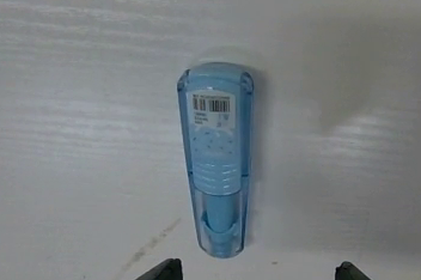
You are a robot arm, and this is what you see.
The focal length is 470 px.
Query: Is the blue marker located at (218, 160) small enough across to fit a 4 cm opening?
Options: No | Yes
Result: Yes
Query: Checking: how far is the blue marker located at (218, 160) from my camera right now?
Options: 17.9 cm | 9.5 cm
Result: 17.9 cm
